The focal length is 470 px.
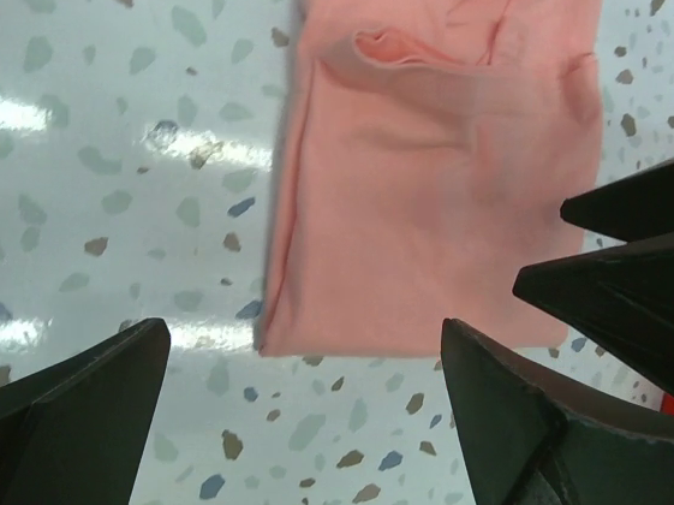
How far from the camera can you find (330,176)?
0.265 m

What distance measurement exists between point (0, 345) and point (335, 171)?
18.7cm

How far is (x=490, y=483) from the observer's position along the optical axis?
106 mm

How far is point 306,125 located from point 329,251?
70 millimetres

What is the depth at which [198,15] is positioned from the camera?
0.231 meters

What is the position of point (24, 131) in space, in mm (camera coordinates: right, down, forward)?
(-140, -54, 205)

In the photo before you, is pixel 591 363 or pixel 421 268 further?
pixel 591 363

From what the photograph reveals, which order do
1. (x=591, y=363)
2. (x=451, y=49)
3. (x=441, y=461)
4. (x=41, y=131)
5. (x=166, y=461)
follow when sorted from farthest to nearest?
1. (x=591, y=363)
2. (x=441, y=461)
3. (x=451, y=49)
4. (x=166, y=461)
5. (x=41, y=131)

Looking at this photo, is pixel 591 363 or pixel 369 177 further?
pixel 591 363

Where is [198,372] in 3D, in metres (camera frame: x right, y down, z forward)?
(-0.075, 0.065, 0.253)

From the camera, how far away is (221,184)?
0.809ft

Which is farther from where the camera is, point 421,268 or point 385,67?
point 421,268

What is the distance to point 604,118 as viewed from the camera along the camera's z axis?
37.0 cm

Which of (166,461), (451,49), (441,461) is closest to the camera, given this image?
(166,461)

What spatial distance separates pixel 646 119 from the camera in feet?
1.287

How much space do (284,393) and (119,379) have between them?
176 millimetres

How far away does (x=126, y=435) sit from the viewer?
0.115 meters

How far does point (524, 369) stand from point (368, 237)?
0.180 metres

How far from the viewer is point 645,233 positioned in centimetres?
25.1

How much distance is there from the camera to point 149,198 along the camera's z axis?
23.2 cm

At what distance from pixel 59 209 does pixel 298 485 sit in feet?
0.684

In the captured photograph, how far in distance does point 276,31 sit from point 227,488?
25.8 centimetres

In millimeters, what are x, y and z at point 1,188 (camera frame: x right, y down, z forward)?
(-150, -29, 204)
